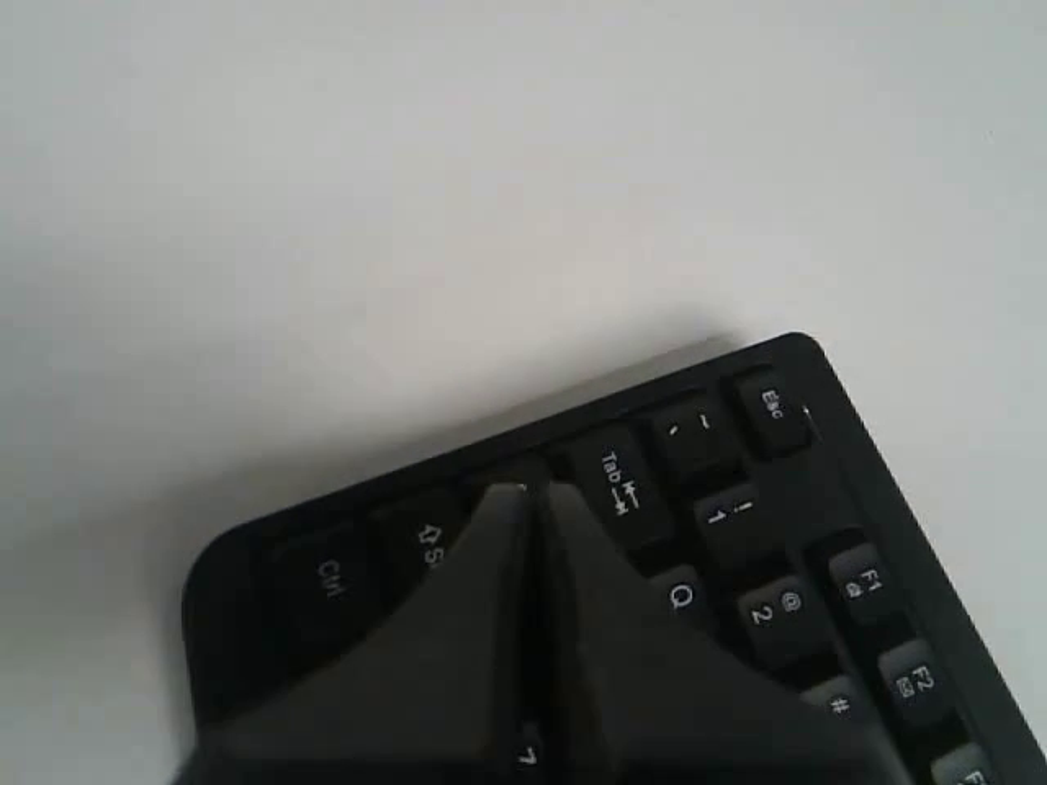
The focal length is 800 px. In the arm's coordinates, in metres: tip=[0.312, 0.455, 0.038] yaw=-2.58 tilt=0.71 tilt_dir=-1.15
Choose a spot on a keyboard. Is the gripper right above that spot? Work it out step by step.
Keyboard: pixel (720, 524)
Going straight down, the gripper lands at: (496, 603)
Gap right in the image ≈ 0.041 m
Gap up in the image ≈ 0.015 m
Image right, in the arm's axes = (cos(yaw), sin(yaw)) = (cos(-2.58), sin(-2.58)) = (-0.846, -0.533)
Image up, in the arm's axes = (-sin(yaw), cos(yaw)) = (0.533, -0.846)
Move = gap right × image right + gap up × image up = 0.041 × (-0.846, -0.533) + 0.015 × (0.533, -0.846) = (-0.027, -0.035) m
Target = tip + move = (0.312, 0.455) + (-0.027, -0.035) = (0.285, 0.420) m
Length of the move = √((-0.027)² + (-0.035)²) = 0.044 m
Lined up (within 0.02 m)? 0.044 ≥ 0.02, so no
